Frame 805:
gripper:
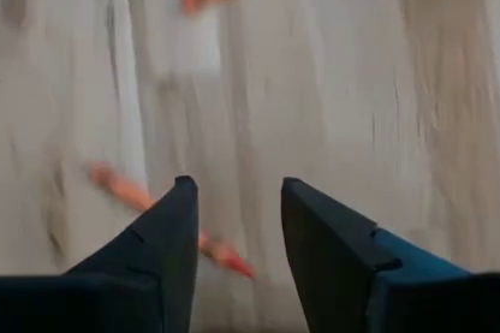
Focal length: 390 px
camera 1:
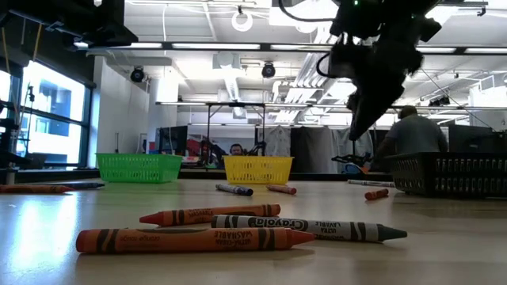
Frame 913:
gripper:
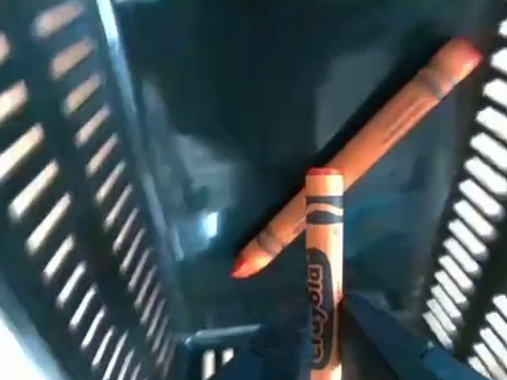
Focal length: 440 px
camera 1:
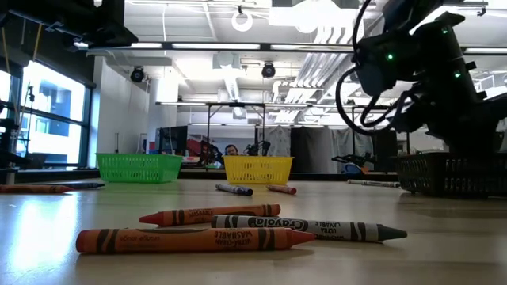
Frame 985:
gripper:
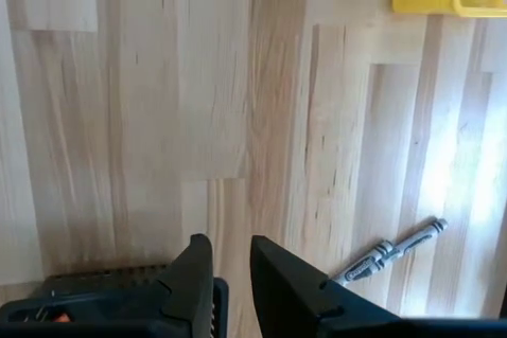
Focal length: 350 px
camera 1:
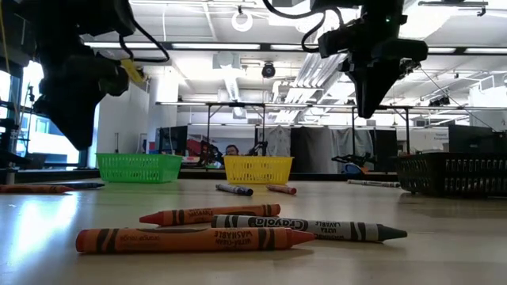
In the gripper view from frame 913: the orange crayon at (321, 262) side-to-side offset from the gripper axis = 3 millimeters left.
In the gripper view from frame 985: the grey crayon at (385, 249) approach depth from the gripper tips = 144 millimeters.
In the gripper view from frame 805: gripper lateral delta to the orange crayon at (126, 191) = 52 millimeters left.
